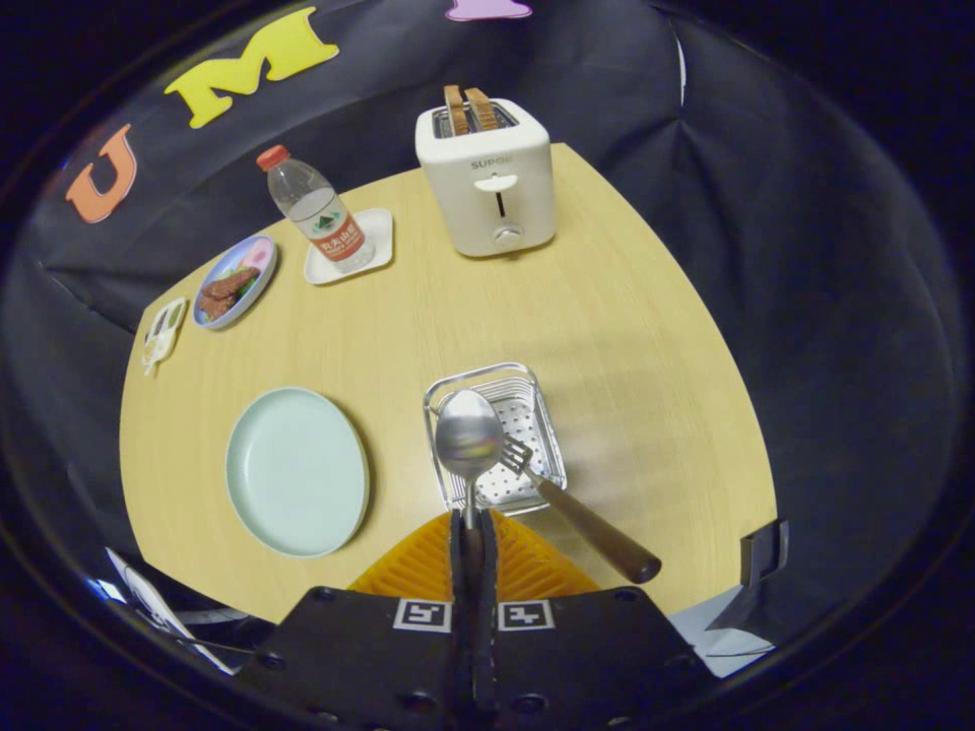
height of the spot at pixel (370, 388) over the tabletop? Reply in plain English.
Its height is 0 millimeters.
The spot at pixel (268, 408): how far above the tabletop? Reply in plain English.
Its height is 18 millimeters.
